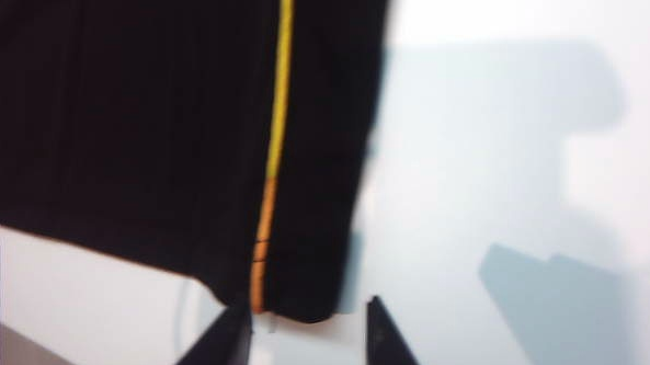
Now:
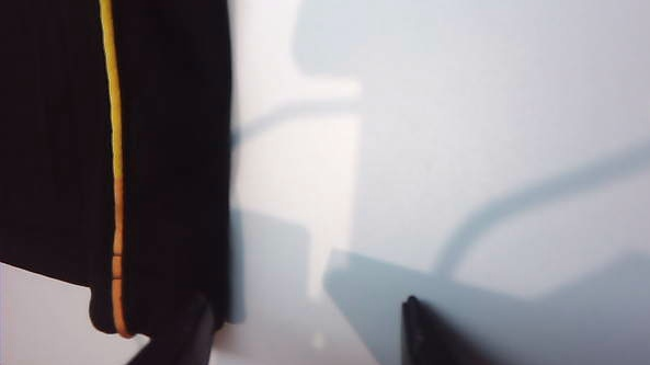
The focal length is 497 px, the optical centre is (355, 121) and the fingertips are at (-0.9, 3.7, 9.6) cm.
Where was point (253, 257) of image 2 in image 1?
[364, 256]
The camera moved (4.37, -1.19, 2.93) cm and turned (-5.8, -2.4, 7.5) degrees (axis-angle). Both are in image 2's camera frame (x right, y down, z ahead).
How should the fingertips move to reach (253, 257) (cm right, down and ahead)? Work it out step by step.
Match in image 1: (364, 256)
Lens distortion: small
With the camera's turn undone = (364, 256) rotated by (5.8, 2.4, -7.5) degrees = (398, 200)
Parallax in x = 398 - 253 = 145 px
Pixels from centre = 398 - 355 = 43 px
Depth = (focal length * move right - pixels from centre * move ahead) / parallax = (497 * 4.37 - 43 * 2.93) / 145 = (2171.89 - 125.99) / 145 = 2045.9 / 145 = 14.1 cm
Right of the camera = (x - centre x) * depth / focal length = (253 - 355) * 14.1 / 497 = -2.9 cm
Down from the camera = (y - centre y) * depth / focal length = (257 - 121) * 14.1 / 497 = 3.9 cm
Offset = (right, down, depth) - fingertips = (-2.9, 3.9, 14.1) - (-0.9, 3.7, 9.6) = (-2.0, 0.2, 4.5) cm
Is that point where the fingertips would close? no
